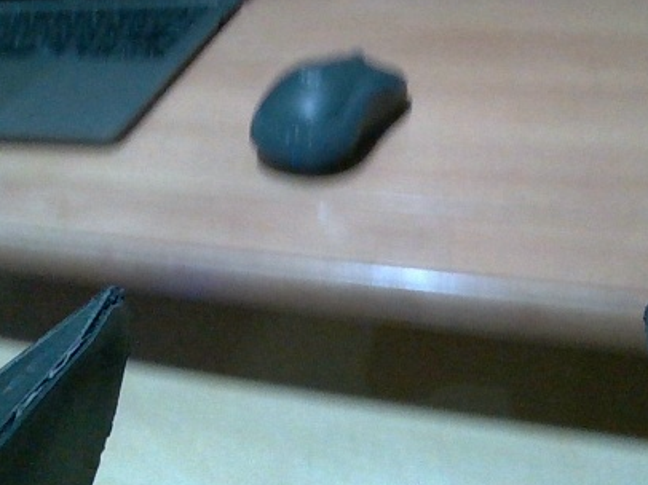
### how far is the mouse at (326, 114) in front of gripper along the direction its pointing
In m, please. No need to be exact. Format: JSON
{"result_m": 0.19}

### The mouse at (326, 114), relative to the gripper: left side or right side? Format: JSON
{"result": "left"}

